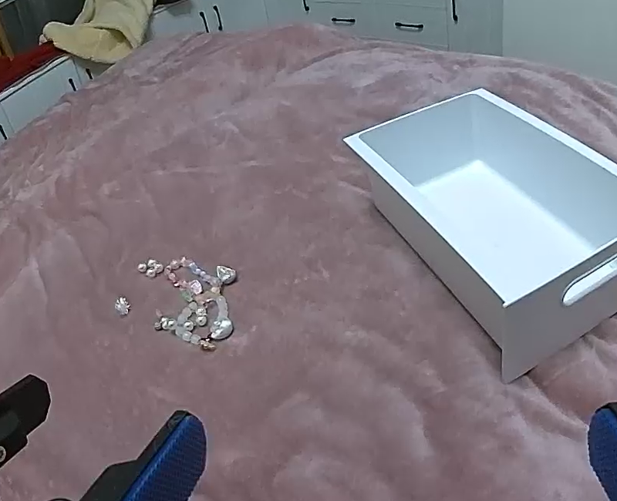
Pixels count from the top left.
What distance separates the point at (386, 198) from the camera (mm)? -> 484 millimetres
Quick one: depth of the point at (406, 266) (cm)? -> 46.0 centimetres
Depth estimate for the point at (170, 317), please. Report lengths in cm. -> 49.7 centimetres
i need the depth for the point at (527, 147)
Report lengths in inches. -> 18.0 inches
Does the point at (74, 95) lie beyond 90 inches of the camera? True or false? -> False
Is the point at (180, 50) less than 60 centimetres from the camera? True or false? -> False
